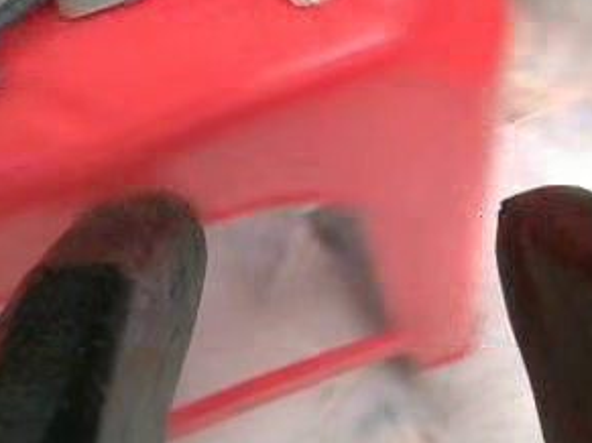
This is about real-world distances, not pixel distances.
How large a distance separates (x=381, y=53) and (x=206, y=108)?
0.037m

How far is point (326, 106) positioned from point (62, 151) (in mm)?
55

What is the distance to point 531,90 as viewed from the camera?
648 mm

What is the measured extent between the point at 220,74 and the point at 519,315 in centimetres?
7.7

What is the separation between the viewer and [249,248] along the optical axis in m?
0.618

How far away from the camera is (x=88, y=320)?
0.072 m

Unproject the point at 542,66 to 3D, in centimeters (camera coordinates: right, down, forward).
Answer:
(20.1, -12.8, 65.8)

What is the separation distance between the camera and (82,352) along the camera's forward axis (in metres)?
0.070

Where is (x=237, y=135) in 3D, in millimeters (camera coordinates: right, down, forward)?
(-12, -18, 169)

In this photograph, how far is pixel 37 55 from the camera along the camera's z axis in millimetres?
157

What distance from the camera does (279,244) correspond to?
61.7 centimetres

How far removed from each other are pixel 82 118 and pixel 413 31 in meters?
0.068

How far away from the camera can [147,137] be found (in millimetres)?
158

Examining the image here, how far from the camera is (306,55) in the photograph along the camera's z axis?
0.521 ft

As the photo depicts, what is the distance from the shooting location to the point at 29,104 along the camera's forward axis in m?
0.155

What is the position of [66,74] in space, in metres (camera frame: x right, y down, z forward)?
(-0.044, -0.028, 0.157)

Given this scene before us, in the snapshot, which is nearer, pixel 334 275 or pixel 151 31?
pixel 151 31

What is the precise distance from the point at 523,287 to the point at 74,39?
3.91 inches
